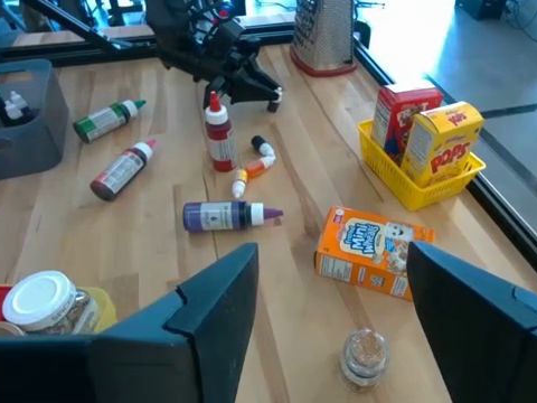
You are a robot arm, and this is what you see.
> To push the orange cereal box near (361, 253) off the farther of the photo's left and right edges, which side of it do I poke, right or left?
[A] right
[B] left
[A]
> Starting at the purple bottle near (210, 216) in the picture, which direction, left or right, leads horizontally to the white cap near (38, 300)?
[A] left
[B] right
[A]
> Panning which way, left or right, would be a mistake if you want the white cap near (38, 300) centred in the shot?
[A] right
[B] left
[A]
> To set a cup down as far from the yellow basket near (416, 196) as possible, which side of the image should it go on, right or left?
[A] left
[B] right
[A]
